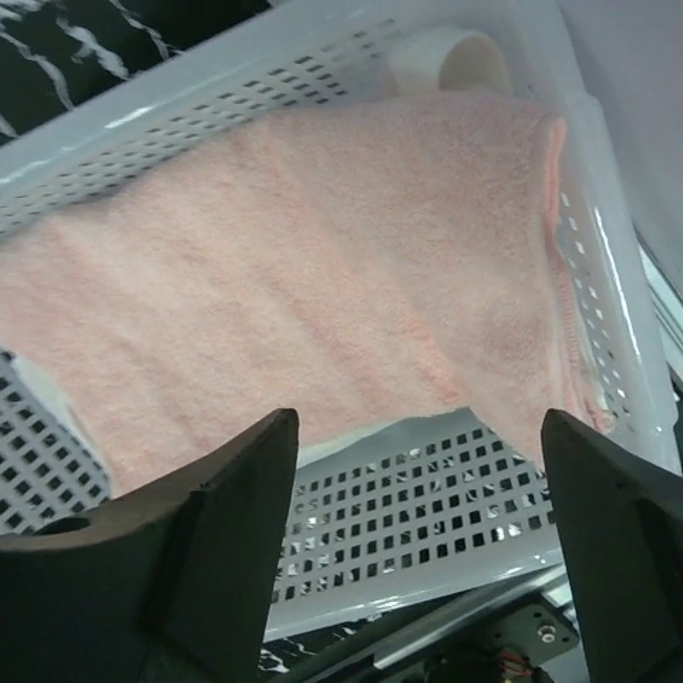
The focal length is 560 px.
The forward distance from the fingertips along the gripper's axis to the pink towel near [293, 242] is 5.0 in.
The lateral shift required before the jaws line up with the pink towel near [293, 242] is 2.4 in left.
